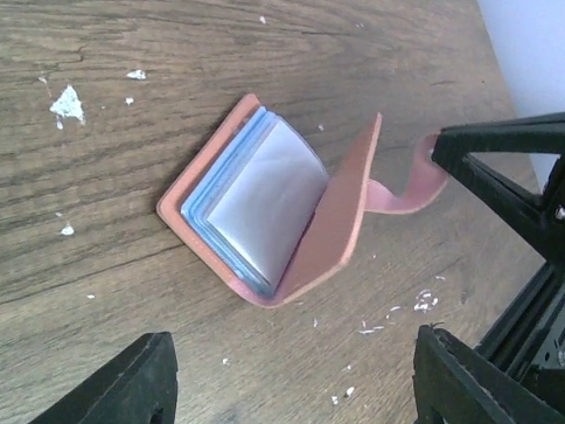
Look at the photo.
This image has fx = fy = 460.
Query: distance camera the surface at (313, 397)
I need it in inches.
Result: About 10.8 inches.
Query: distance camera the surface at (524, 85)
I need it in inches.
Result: About 26.2 inches.
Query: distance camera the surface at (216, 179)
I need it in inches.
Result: About 9.7 inches.
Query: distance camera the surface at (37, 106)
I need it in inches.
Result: About 7.9 inches.
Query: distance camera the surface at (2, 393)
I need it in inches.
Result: About 6.8 inches.
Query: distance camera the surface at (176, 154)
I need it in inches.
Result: About 9.6 inches.
